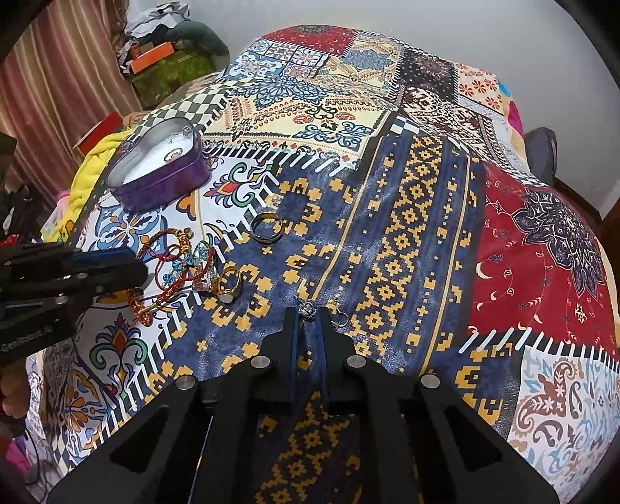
What distance separates the point at <312, 343> from the camera?
Roughly 11.4 centimetres from the viewpoint.
distance camera the point at <486, 145>
Approximately 28.9 centimetres.
Between the point at <331, 139> and the point at <312, 343>, what's the distance?
Around 13.7 centimetres, point to point.
Say the depth of the point at <255, 459>.
It's about 7.8 centimetres away.
How far off is the point at <386, 209> from whoever took this picture?
I'd say 14.4 centimetres.
From the point at <386, 209>, how far is the point at <389, 155>?
Approximately 4.2 centimetres.
